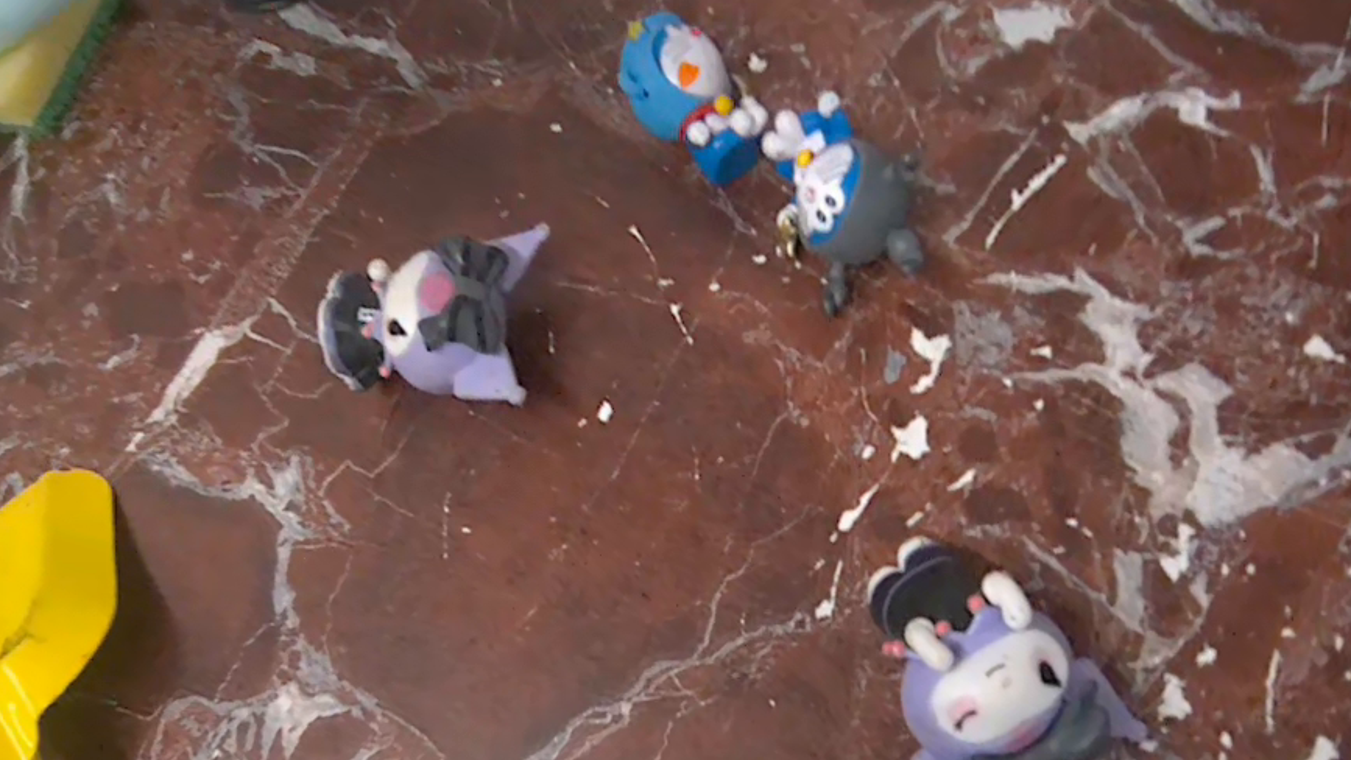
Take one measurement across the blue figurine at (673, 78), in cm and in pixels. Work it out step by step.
Actual span ≈ 5.0 cm
Edges: (633, 25), (744, 173)
Apparent span = √((744 - 633)² + (173 - 25)²) = 185 px
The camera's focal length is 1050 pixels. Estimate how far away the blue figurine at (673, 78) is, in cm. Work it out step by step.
Depth = focal length · actual span / apparent span = 1050 · 5.0 / 185 = 28.4 cm
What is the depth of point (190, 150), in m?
0.372
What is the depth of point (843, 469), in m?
0.268
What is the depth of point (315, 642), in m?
0.290
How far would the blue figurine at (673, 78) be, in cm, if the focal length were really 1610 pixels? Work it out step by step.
Depth = focal length · actual span / apparent span = 1610 · 5.0 / 185 = 43.5 cm
